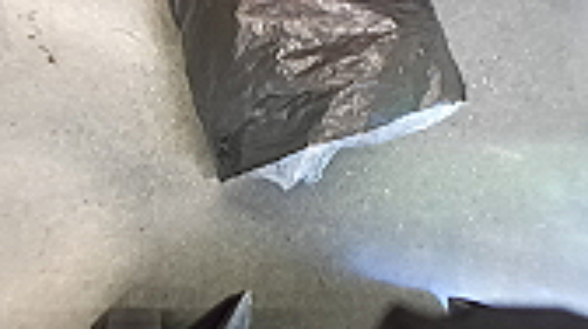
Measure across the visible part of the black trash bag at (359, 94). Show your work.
Physical span ≈ 26.2 cm
Edge pixels: (194, 94), (463, 94)
Span in the image = 463 − 194 = 269 px
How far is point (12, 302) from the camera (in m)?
0.344
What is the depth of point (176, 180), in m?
0.407
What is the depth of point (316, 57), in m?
0.253
